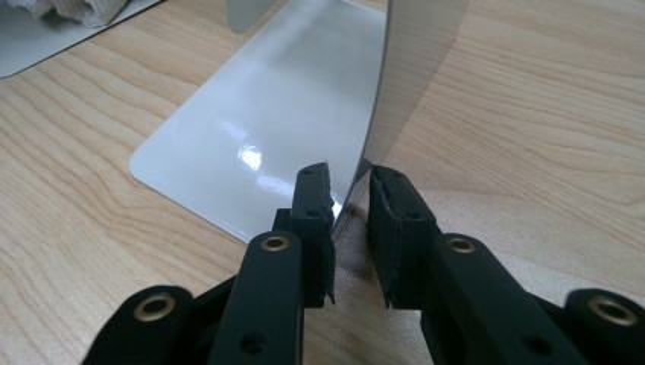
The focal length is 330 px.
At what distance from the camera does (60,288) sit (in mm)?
104

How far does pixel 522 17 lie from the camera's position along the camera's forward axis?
0.556 ft

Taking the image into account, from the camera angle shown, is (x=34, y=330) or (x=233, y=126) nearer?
(x=34, y=330)

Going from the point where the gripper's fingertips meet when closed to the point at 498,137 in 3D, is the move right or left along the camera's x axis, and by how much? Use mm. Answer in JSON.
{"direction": "right", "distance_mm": 61}

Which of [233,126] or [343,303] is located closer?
[343,303]

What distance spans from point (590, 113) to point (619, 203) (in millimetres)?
42

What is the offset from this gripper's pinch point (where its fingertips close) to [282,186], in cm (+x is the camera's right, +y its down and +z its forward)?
(-2.3, -0.5, 0.9)

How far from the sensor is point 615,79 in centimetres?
14.6

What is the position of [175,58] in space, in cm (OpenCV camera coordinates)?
(-7.1, -6.0, 15.9)

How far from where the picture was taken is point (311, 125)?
5.33 inches

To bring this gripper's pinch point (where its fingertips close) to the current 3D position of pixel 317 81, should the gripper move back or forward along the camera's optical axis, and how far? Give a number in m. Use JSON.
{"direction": "forward", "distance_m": 0.036}

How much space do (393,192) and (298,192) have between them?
0.024 metres

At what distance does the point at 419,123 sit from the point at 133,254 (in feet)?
0.380

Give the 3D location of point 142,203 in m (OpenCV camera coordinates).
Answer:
(-0.065, 0.008, 0.119)

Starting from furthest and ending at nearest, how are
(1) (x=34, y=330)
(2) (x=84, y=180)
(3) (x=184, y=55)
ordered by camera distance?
(3) (x=184, y=55)
(2) (x=84, y=180)
(1) (x=34, y=330)

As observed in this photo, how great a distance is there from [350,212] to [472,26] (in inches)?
5.06

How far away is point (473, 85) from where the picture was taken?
145mm

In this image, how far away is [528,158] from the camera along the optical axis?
0.125 metres

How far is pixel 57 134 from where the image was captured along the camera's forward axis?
0.448 feet

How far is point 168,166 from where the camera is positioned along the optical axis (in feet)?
0.416

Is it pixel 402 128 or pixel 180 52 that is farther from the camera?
pixel 180 52

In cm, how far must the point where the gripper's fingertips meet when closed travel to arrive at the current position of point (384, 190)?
2.8

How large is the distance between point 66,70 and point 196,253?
0.399 ft

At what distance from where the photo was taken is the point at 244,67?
0.506 feet

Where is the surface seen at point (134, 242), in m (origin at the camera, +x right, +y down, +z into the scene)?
(-0.064, 0.021, 0.112)

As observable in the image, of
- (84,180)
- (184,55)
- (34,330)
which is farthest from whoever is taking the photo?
(184,55)

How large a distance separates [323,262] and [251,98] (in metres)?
0.094
